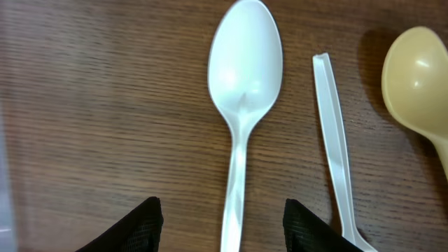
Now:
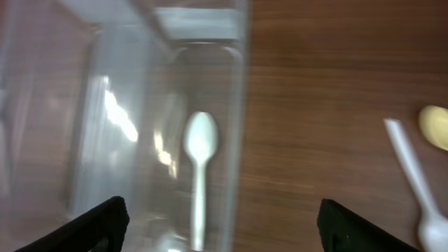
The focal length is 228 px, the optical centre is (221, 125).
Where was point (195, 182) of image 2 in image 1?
out of view
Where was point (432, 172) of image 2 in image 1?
[371, 162]
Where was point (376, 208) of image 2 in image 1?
[264, 221]
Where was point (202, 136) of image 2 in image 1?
out of view
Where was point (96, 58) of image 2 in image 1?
out of view
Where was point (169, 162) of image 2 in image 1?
out of view
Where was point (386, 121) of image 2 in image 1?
[310, 56]
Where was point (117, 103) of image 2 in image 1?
out of view
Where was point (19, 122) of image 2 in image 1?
out of view
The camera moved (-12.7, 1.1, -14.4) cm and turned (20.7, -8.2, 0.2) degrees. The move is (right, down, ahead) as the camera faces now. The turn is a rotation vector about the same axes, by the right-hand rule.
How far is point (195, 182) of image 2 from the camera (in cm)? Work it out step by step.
In image 1: out of view, so can't triangulate
Depth ≈ 28.7 cm
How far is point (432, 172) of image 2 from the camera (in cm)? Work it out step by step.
In image 1: (371, 162)
Lens distortion: small
Corrected for the turn = (371, 162) rotated by (-20.7, 8.2, -0.2) degrees = (452, 267)
Disparity in y = 267 − 172 = 95 px
Pixels from centre = 267 − 125 = 142 px
Depth = (focal length × move down − pixels from centre × move ahead) ÷ disparity = (228 × 1.1 − 142 × (-14.4)) ÷ 95 = (250.8 − (-2044.8)) ÷ 95 = 2295.6 ÷ 95 = 24.2 cm
